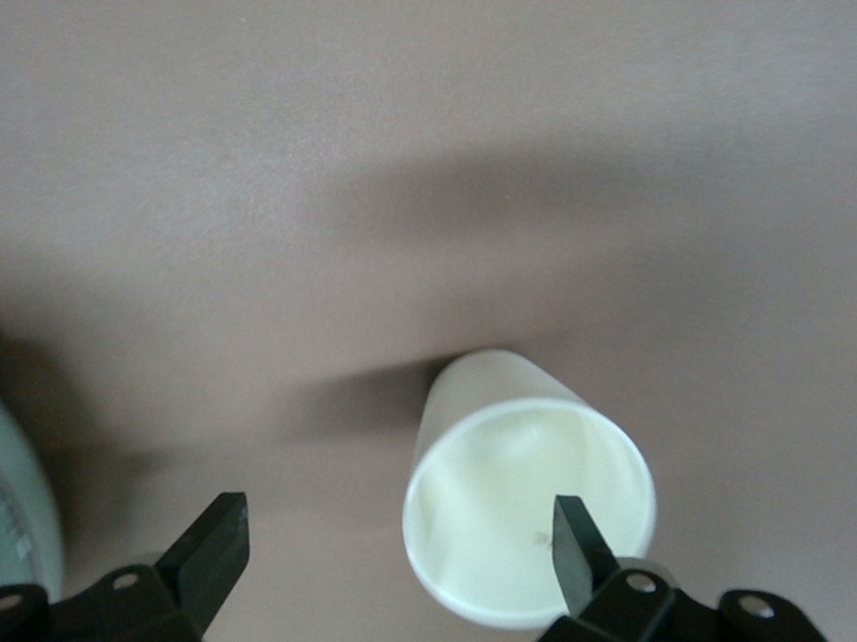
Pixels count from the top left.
Query: tool tip to the cup near 522,508, distance please
Give it in millimetres.
Result: about 62 mm
